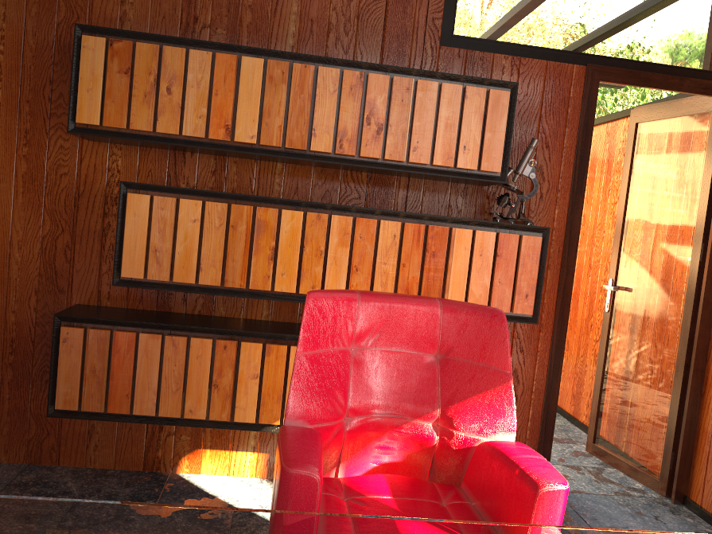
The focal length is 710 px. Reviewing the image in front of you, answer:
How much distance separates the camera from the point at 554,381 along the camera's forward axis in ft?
10.3

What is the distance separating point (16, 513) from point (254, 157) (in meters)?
1.86

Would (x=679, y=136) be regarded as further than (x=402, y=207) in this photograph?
Yes

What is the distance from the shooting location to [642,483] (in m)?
3.48

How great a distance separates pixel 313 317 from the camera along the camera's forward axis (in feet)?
6.00

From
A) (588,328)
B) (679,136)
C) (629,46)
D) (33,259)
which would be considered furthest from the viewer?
(588,328)

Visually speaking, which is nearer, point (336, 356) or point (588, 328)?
point (336, 356)

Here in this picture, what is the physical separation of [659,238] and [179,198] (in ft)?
7.74

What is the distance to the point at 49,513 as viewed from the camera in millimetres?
1131

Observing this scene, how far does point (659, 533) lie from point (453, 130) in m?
1.74

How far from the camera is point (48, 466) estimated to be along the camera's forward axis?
2.94 metres

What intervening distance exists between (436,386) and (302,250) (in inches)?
37.4

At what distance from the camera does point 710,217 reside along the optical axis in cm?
324

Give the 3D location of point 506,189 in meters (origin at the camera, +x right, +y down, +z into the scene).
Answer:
(0.62, -0.32, 2.91)

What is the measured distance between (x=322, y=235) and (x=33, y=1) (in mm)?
1480

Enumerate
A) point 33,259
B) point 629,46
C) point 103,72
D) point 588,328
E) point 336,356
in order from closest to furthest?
1. point 336,356
2. point 103,72
3. point 33,259
4. point 629,46
5. point 588,328

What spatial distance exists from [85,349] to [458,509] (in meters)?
1.59

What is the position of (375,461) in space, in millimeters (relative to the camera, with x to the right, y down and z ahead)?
(57, 556, 2014)

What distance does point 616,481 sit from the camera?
348cm

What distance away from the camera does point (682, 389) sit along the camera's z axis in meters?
3.29

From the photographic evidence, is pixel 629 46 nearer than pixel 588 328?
Yes

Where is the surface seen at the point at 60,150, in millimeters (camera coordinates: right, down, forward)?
(-1191, -470, 2859)

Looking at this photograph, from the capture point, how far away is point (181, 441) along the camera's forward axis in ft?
9.85
